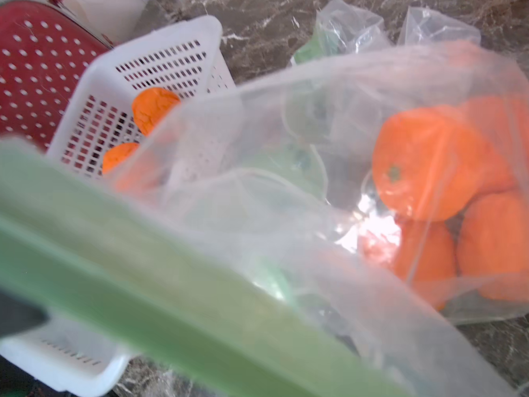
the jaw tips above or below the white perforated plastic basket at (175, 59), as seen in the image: Below.
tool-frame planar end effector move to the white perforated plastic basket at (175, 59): 0.170 m to the left and 0.087 m up.
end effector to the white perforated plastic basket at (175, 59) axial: 0.318 m.
